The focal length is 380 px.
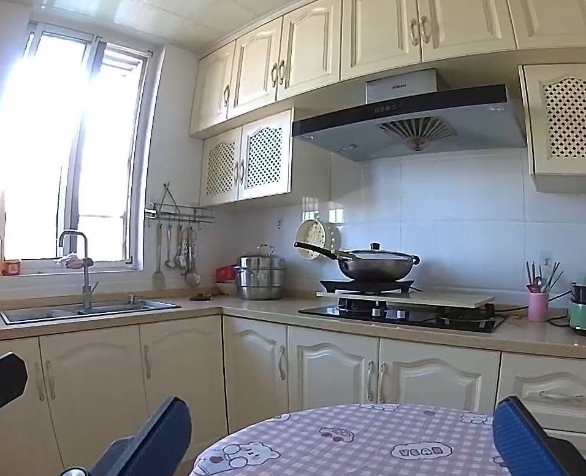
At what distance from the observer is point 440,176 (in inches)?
66.55

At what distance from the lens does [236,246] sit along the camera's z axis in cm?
254.0

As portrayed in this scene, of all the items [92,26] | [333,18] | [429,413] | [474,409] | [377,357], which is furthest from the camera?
[92,26]

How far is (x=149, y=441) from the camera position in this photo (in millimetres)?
87

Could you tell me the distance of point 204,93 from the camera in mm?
2257

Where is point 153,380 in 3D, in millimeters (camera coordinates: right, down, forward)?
(-600, 571, 1430)

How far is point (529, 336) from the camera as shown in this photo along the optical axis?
95.8cm

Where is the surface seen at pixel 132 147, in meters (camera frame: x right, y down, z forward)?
(-1.005, -0.583, 2.171)

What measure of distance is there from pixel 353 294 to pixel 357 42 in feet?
3.632

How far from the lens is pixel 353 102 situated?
175.7cm

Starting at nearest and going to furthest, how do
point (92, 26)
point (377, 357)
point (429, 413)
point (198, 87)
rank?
1. point (429, 413)
2. point (377, 357)
3. point (92, 26)
4. point (198, 87)

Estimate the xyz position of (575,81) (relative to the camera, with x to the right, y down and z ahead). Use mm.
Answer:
(995, -628, 1018)

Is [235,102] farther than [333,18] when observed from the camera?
Yes

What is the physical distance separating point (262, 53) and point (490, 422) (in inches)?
78.97

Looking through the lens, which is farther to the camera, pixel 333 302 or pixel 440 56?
pixel 333 302

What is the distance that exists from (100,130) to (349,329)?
6.022 ft

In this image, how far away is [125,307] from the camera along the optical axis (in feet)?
5.593

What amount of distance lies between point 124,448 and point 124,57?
2605 mm

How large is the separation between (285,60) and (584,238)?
1631 millimetres

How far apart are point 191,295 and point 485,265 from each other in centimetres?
165.5

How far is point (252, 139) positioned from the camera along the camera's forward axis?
209.7cm

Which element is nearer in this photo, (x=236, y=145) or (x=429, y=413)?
(x=429, y=413)

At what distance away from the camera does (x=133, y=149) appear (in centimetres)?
216.8
